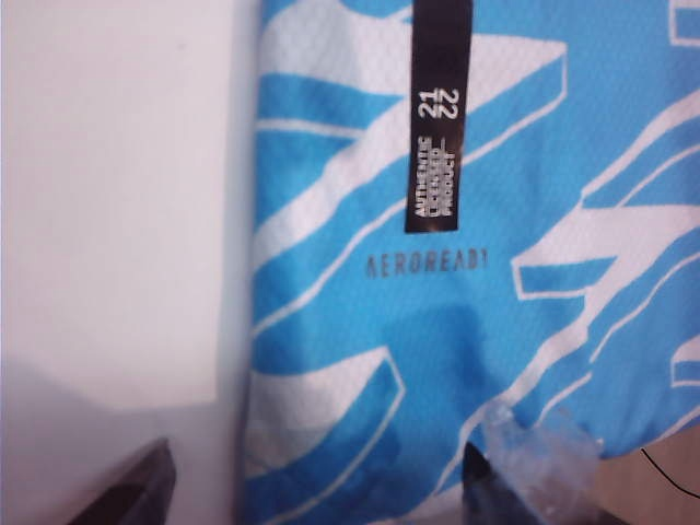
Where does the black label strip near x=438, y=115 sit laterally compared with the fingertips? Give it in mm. 27mm right
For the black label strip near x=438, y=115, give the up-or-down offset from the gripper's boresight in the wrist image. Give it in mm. 54mm up
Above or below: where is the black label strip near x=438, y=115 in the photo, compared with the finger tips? above
